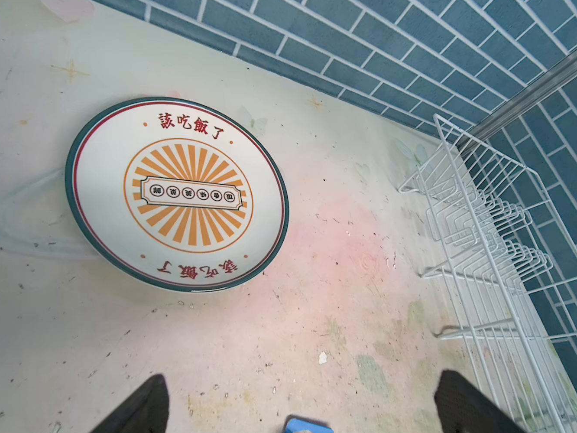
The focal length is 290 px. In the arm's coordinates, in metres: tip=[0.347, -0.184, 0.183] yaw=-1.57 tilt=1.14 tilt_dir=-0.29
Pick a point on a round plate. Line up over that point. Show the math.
Round plate: at (176, 193)
Where the gripper would land: (175, 410)
Error right in the image ≈ -0.040 m
Error up in the image ≈ 0.170 m
Image right, in the arm's axes = (cos(yaw), sin(yaw)) = (cos(-1.57), sin(-1.57)) = (0.001, -1.000)
Image up, in the arm's axes = (-sin(yaw), cos(yaw)) = (1.000, 0.001)
Move = error right · image right + error up · image up = -0.040 · (0.001, -1.000) + 0.170 · (1.000, 0.001) = (0.170, 0.040) m
Goal = tip + move = (0.347, -0.184) + (0.170, 0.040) = (0.517, -0.144) m
Distance to move = √(0.170² + 0.040²) = 0.175 m
Lined up to begin with (within 0.02 m)? 0.175 ≥ 0.02, so no
